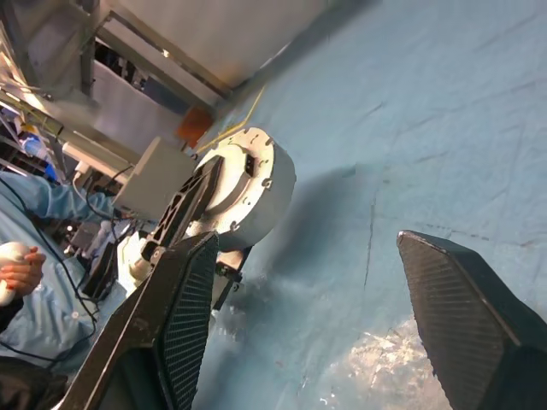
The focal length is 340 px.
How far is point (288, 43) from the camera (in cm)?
65.4
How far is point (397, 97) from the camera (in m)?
0.270
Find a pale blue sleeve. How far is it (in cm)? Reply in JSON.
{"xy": [46, 200], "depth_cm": 96.7}
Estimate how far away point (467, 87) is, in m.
0.214
